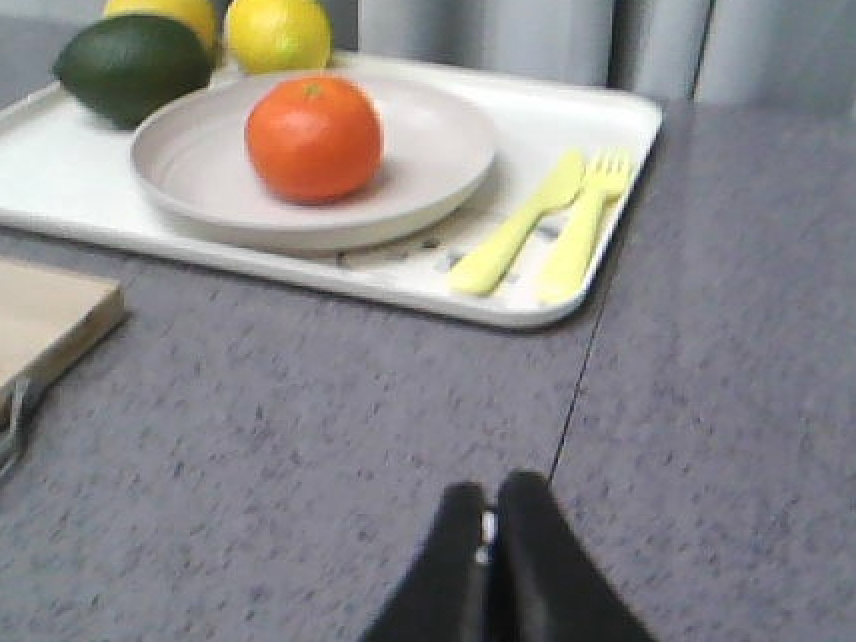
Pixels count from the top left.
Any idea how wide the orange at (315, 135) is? about 6.8 cm
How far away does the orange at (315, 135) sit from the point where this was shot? about 49.4 cm
